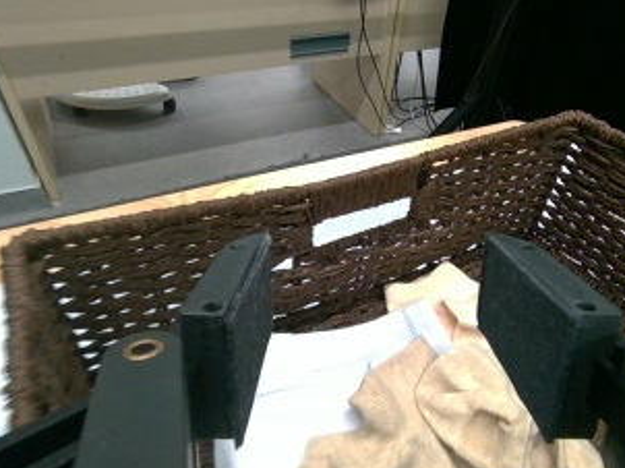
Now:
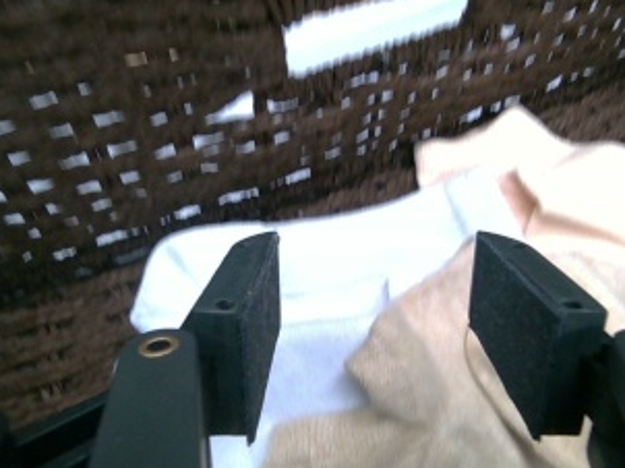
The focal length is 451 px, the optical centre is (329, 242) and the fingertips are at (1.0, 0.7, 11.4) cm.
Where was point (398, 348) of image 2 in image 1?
[376, 391]
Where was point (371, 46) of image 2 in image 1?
[357, 231]
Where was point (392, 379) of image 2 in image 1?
[374, 406]
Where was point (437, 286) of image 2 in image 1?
[397, 362]
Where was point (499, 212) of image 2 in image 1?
[435, 325]
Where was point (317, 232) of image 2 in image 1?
[325, 339]
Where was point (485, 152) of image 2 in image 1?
[427, 289]
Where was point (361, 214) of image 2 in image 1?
[351, 328]
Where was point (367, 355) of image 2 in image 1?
[360, 394]
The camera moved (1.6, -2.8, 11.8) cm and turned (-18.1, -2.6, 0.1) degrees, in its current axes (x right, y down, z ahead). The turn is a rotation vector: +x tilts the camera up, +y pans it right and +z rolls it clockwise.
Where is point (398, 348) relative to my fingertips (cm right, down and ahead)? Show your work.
Same point in image 1: (376, 391)
Lens distortion: small
Corrected for the turn = (376, 391) rotated by (18.1, 2.6, -0.1) degrees = (394, 244)
Disparity in y = 244 - 348 = -104 px
Pixels from centre = 244 - 242 = 2 px
Depth = (focal length * move down - pixels from centre * move ahead) / disparity = (451 * (-2.8) - 2 * 11.8) / (-104) = (-1262.8 - 23.6) / (-104) = -1286.4 / (-104) = 12.4 cm
Right of the camera = (x - centre x) * depth / focal length = (398 - 329) * 12.4 / 451 = 1.9 cm
Down from the camera = (y - centre y) * depth / focal length = (348 - 242) * 12.4 / 451 = 2.9 cm
From the fingertips = (right, down, depth) - fingertips = (1.9, 2.9, 12.4) - (1.0, 0.7, 11.4) = (0.9, 2.2, 1.0) cm
Between the fingers? no
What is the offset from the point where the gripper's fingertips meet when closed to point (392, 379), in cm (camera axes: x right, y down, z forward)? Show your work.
Same point in image 1: (374, 406)
Lens distortion: small
Corrected for the turn = (374, 406) rotated by (18.1, 2.6, -0.1) degrees = (392, 257)
Disparity in y = 257 - 379 = -122 px
Pixels from centre = 257 - 242 = 15 px
Depth = (focal length * move down - pixels from centre * move ahead) / disparity = (451 * (-2.8) - 15 * 11.8) / (-122) = (-1262.8 - 177) / (-122) = -1439.8 / (-122) = 11.8 cm
Right of the camera = (x - centre x) * depth / focal length = (392 - 329) * 11.8 / 451 = 1.6 cm
Down from the camera = (y - centre y) * depth / focal length = (379 - 242) * 11.8 / 451 = 3.6 cm
From the fingertips = (right, down, depth) - fingertips = (1.6, 3.6, 11.8) - (1.0, 0.7, 11.4) = (0.6, 2.9, 0.4) cm
Between the fingers? no
